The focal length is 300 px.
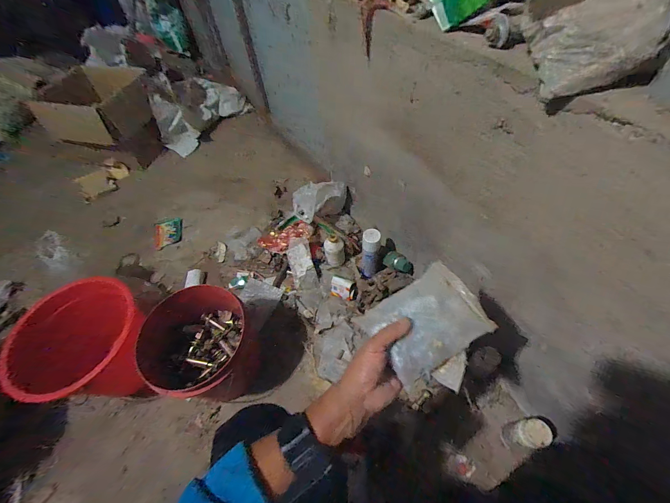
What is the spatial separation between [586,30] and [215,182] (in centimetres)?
166.9

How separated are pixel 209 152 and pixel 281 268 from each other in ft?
3.107

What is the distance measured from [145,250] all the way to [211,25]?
1.185 meters

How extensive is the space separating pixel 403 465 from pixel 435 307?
55.7cm

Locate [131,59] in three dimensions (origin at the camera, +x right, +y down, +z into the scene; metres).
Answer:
(-0.871, -0.817, 1.273)

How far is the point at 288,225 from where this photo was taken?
1.076 metres

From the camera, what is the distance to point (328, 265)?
102.5 cm

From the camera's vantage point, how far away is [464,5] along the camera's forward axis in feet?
1.405

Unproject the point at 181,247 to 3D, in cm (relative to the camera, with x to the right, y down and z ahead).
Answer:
(-59.9, -1.6, 116.2)

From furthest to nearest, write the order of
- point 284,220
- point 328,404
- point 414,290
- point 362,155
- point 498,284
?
point 284,220 > point 362,155 > point 498,284 > point 414,290 > point 328,404

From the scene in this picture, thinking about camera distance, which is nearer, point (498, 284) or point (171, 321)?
point (498, 284)

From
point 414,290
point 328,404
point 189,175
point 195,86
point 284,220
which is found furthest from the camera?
point 189,175

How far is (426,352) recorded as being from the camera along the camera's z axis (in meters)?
0.366

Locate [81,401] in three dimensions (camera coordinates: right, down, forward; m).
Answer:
(-0.581, 0.344, 0.682)

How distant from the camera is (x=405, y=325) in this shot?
369 mm

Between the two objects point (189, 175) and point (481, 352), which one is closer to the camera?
point (481, 352)

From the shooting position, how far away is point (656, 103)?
30.6 cm

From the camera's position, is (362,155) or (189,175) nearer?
(362,155)

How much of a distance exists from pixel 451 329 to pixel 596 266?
238 millimetres

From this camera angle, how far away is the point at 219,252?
110.6 centimetres

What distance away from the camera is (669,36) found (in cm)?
31.6

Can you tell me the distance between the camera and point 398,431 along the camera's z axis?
75.5 centimetres

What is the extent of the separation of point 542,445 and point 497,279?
345mm
